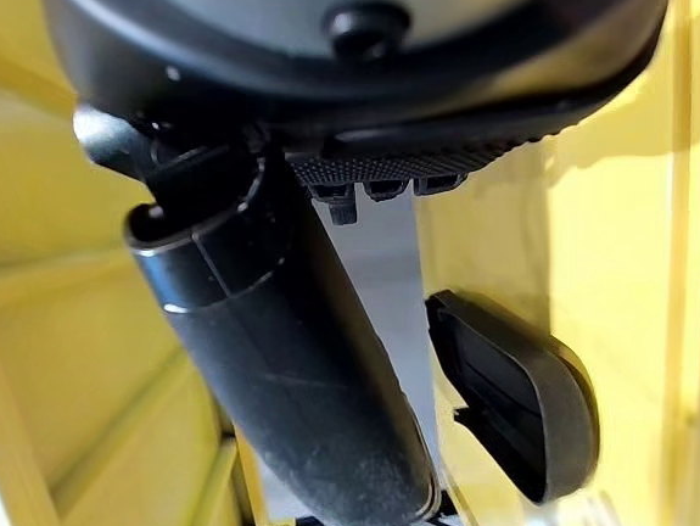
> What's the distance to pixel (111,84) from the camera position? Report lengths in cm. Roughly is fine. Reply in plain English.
From where the picture was taken, pixel (111,84) is about 5 centimetres away.
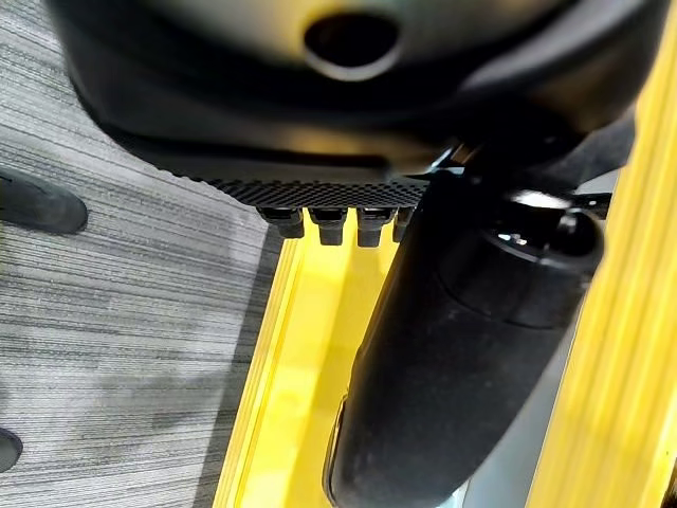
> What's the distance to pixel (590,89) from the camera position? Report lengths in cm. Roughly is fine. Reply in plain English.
From where the picture was taken, pixel (590,89) is about 4 centimetres away.
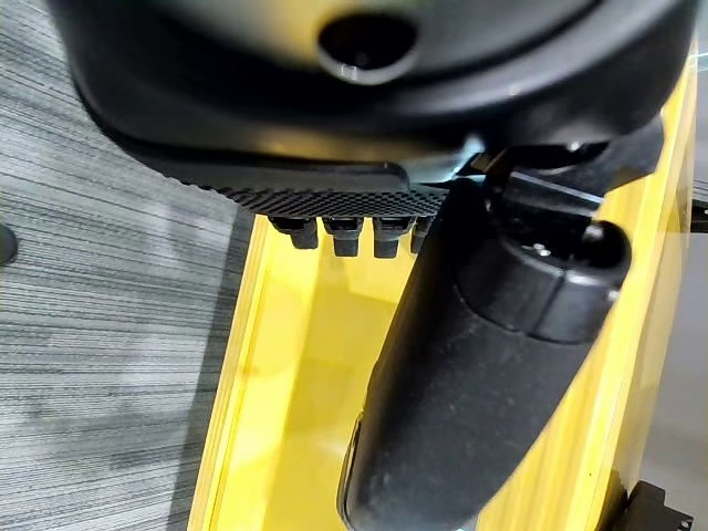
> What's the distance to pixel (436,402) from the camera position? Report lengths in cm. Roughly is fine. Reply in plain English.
From where the picture was taken, pixel (436,402) is about 8 centimetres away.
